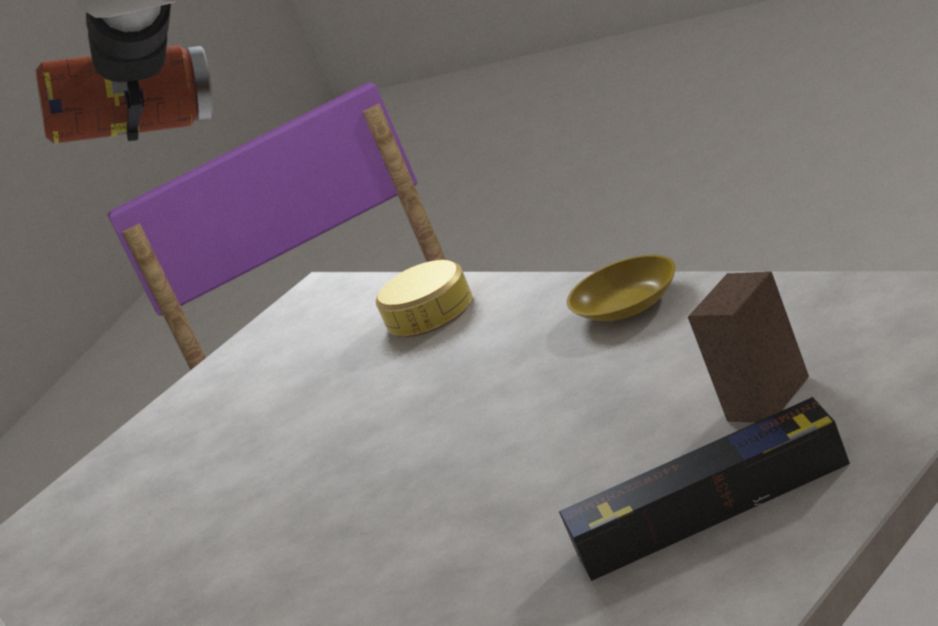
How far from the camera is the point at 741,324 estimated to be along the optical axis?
1.45 meters

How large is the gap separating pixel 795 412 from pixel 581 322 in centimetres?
37.0

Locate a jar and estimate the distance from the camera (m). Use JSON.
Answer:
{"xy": [104, 102], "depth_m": 1.744}

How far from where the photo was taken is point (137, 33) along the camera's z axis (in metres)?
1.57

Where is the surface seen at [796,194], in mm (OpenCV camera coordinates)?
(665, -241, 4156)

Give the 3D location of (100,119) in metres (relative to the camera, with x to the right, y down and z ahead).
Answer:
(-0.315, -0.166, 1.750)

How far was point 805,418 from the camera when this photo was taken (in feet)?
4.55

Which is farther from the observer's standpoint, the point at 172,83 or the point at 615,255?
the point at 615,255

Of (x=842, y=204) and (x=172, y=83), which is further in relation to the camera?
(x=842, y=204)

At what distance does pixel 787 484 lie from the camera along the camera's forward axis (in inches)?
54.37

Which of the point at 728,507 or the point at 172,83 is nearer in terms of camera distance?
the point at 728,507

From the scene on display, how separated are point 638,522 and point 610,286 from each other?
0.43 meters

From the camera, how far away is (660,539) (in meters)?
1.38

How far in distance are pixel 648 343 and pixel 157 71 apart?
17.94 inches

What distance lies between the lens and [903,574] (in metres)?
2.88

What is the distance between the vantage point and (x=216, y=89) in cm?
549.3

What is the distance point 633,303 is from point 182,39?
12.601 feet

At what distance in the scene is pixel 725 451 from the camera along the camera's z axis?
54.66 inches
